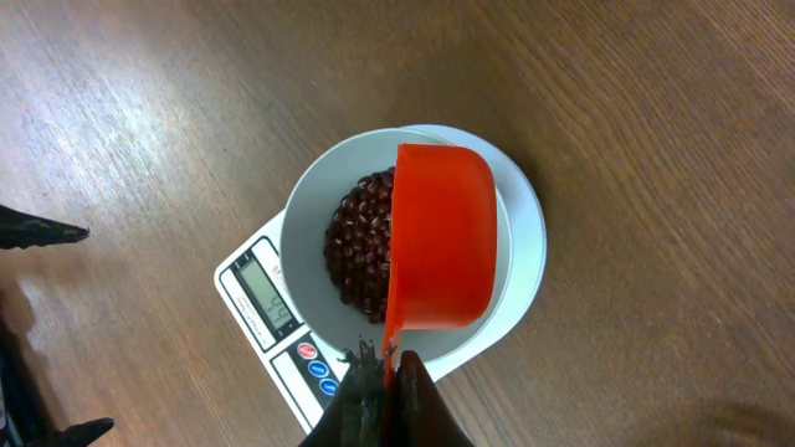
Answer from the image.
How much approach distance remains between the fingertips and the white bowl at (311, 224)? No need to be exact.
Approx. 14 centimetres.
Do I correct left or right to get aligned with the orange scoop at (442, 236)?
Should be right.
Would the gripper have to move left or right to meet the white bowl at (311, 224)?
Should be left.
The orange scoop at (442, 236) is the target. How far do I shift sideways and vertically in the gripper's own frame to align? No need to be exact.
You'd move 1 centimetre to the right and 3 centimetres up.
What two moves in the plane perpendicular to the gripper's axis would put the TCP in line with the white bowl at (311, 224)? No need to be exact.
The alignment correction needed for the white bowl at (311, 224) in the tool frame is 5 centimetres left and 3 centimetres down.
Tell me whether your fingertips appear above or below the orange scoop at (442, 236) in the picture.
In the picture, the fingertips are below the orange scoop at (442, 236).
